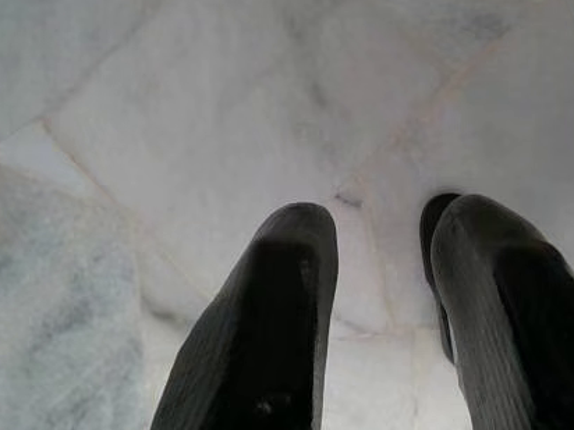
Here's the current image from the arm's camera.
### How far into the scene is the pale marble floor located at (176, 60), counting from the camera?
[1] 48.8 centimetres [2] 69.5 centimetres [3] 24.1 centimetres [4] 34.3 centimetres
2

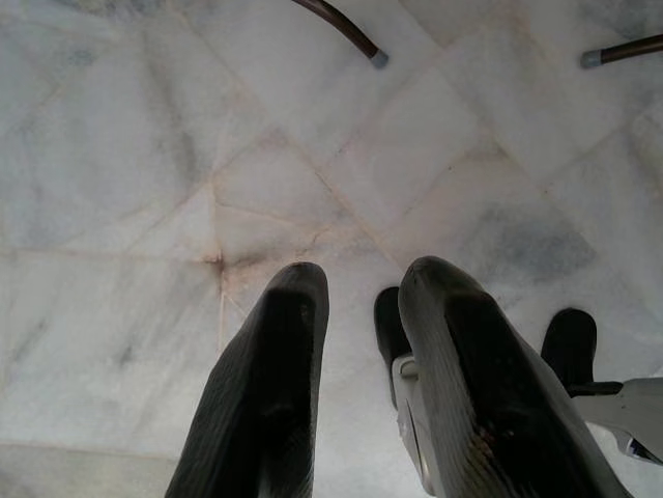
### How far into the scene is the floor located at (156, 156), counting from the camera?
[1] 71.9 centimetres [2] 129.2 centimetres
1

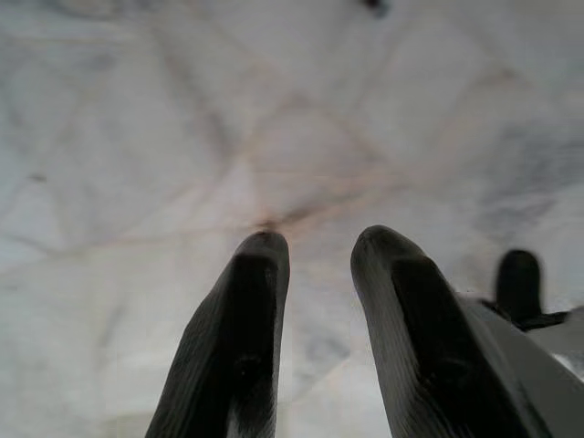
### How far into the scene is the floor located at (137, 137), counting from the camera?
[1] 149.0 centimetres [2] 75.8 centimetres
2

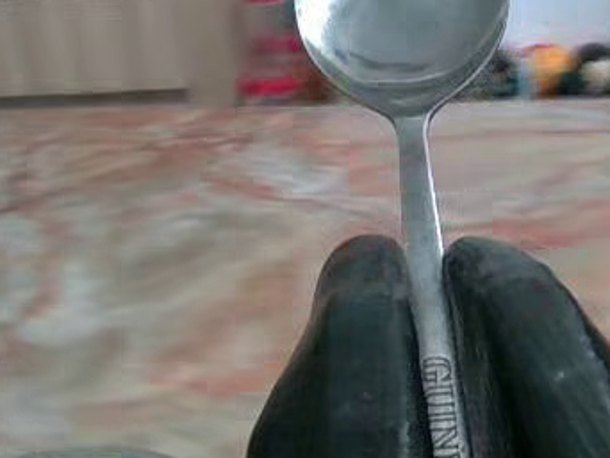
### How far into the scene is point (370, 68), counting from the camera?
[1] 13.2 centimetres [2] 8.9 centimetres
1

